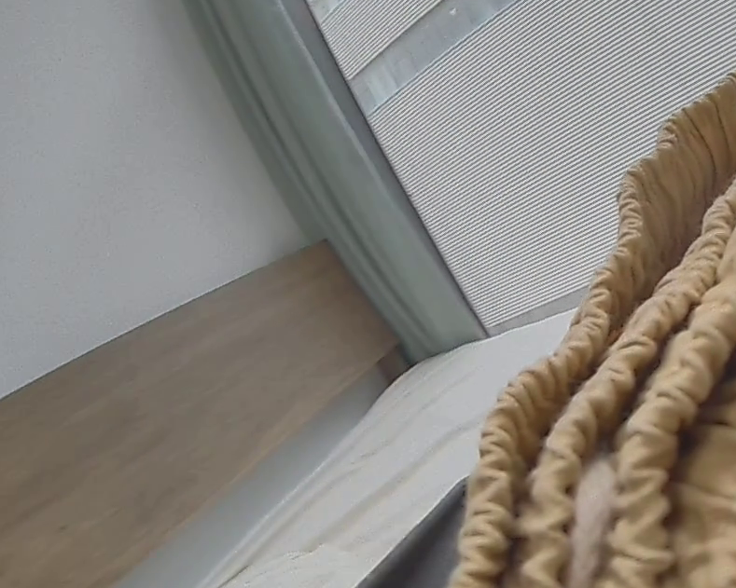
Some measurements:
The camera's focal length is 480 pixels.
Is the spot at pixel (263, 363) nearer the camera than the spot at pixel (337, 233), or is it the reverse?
spot at pixel (263, 363)

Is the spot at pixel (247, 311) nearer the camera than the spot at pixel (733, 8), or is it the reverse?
spot at pixel (733, 8)

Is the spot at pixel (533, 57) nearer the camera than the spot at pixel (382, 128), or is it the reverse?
spot at pixel (533, 57)

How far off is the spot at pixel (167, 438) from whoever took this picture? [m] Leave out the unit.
1.07

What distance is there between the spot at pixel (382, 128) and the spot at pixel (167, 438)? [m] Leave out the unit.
1.00

